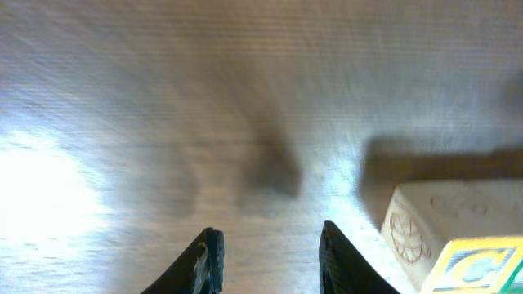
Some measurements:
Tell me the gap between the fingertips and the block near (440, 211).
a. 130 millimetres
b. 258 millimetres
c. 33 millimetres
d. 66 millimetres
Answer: d.
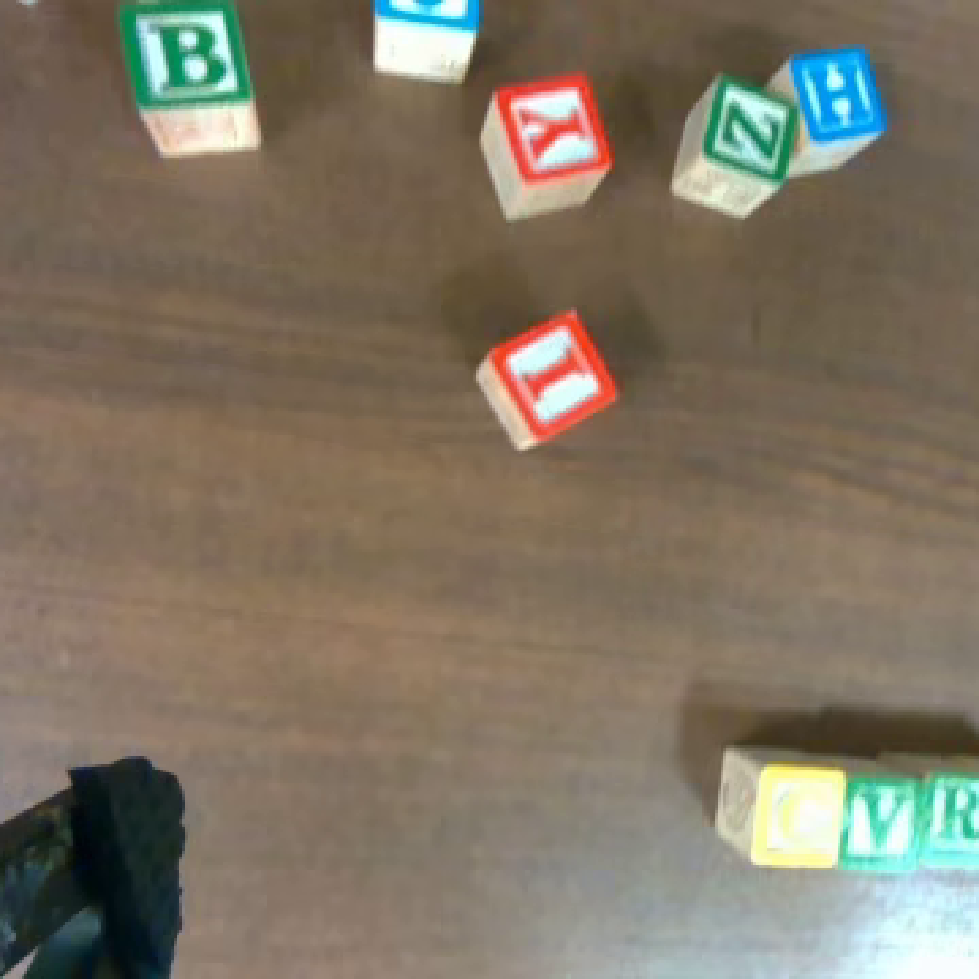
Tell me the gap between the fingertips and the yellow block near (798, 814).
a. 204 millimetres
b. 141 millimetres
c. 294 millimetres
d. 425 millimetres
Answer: a.
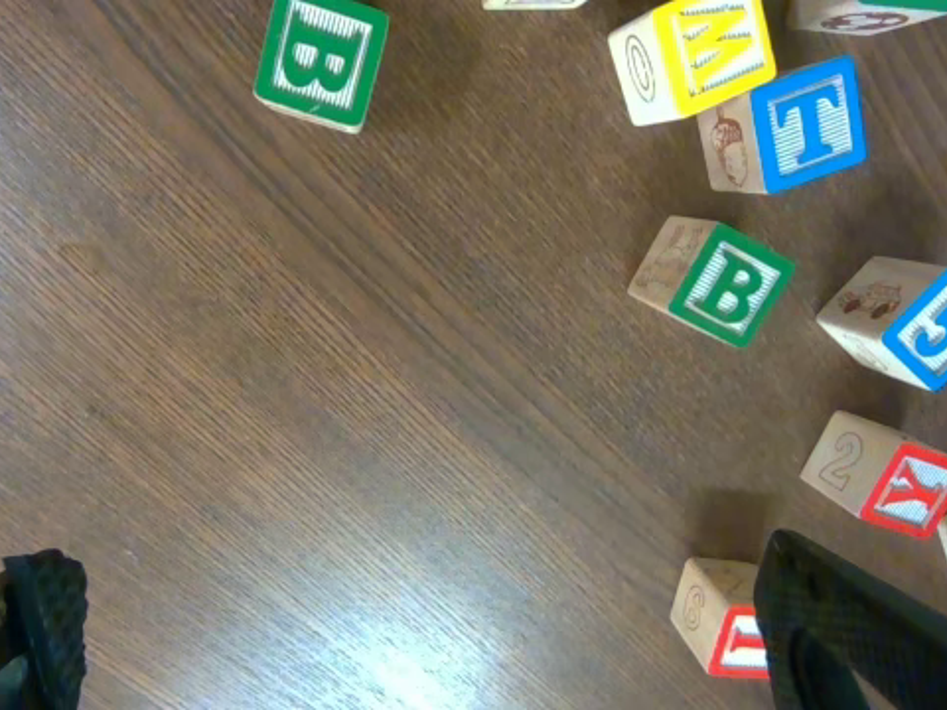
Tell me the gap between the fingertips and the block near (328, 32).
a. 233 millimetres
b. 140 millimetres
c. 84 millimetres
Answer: b.
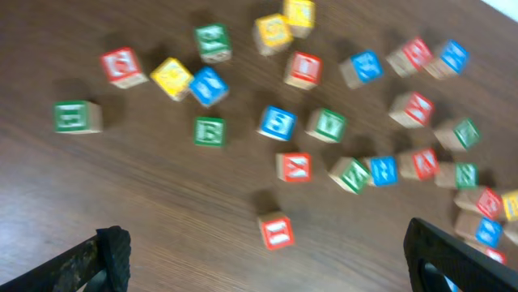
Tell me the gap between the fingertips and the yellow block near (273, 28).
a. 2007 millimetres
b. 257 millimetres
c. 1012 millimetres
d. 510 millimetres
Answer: b.
